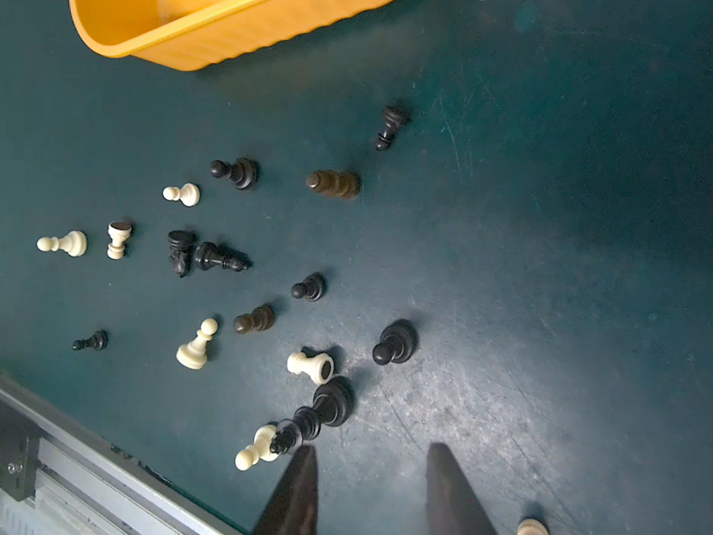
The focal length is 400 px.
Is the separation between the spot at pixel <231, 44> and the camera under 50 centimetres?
yes
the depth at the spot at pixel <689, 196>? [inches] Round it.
Estimated at 7 inches.
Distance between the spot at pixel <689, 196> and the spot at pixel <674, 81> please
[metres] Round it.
Around 0.05 metres, point to point.
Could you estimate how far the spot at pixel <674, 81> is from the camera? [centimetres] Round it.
It's roughly 18 centimetres from the lens.
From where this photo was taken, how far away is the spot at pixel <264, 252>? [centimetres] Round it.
The depth is 29 centimetres.
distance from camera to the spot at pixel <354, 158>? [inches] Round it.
Approximately 10 inches.
